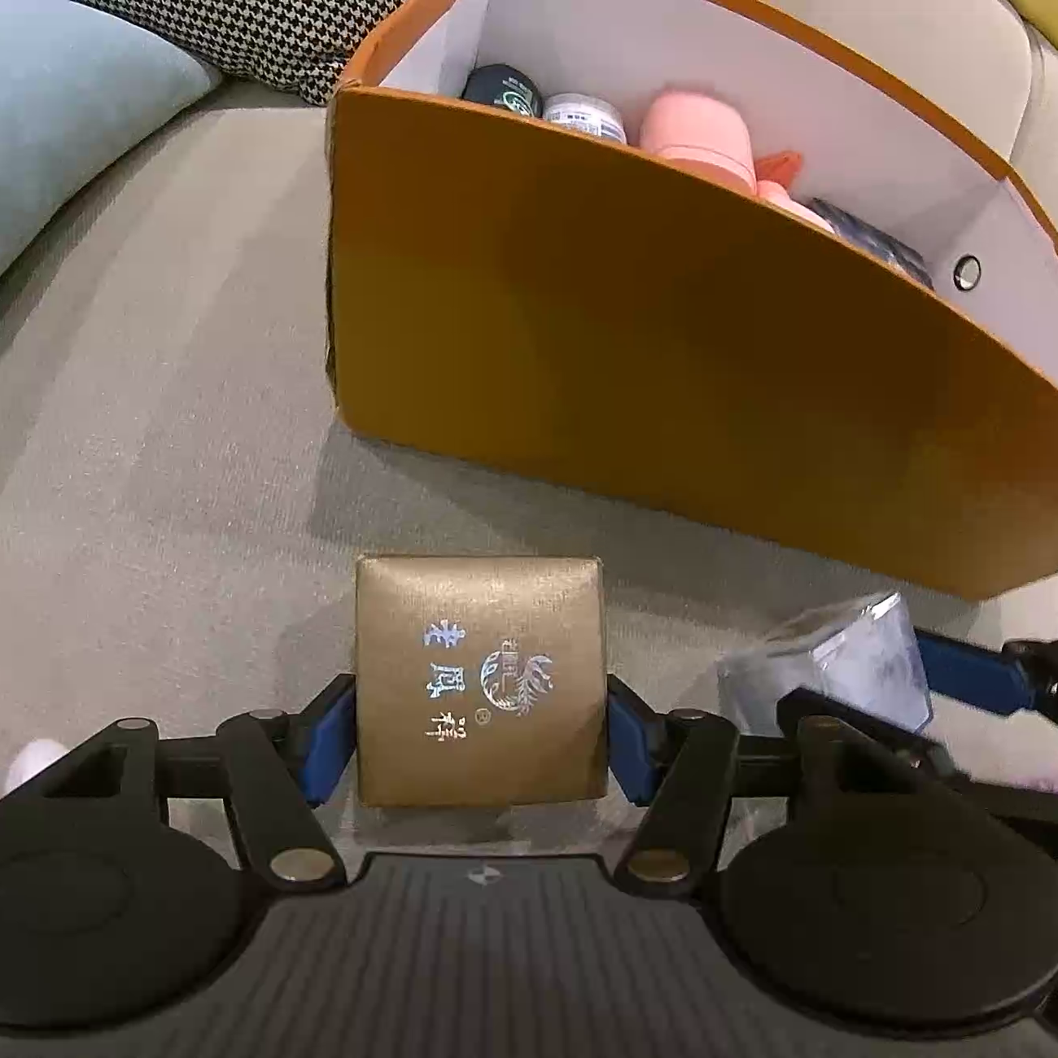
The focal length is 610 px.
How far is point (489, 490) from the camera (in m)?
0.181
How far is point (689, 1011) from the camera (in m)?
0.038
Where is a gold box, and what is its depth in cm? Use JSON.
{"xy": [482, 659], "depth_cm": 12.1}
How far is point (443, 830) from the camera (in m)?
0.147
